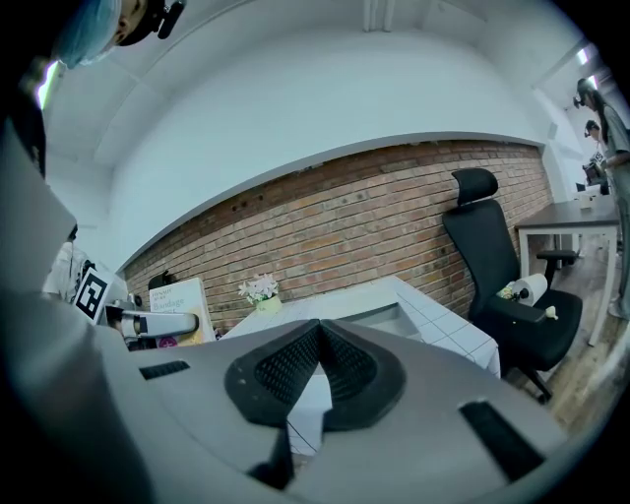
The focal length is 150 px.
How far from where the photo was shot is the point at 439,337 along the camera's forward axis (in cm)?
23.7

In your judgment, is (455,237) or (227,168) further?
(227,168)

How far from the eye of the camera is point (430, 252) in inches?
27.81

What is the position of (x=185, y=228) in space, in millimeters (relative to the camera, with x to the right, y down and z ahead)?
(-1023, -158, 929)

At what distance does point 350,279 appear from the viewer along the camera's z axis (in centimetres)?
77.3

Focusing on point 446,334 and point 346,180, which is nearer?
point 446,334

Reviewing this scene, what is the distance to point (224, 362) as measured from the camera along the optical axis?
0.043 meters

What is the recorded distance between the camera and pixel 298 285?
0.814 metres

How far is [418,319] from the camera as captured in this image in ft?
1.067

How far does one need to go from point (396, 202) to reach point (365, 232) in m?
0.240

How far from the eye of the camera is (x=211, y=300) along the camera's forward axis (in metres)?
0.912

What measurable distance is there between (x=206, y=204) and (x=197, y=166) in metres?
0.279

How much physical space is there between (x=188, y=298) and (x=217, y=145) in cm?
99.9

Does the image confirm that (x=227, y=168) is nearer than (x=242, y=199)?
Yes

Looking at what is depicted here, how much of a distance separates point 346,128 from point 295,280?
0.840 m

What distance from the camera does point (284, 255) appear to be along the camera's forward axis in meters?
0.819

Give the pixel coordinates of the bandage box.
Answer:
(179, 298)

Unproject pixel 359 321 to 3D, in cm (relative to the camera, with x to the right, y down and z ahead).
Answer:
(11.5, 19.6, 37.2)
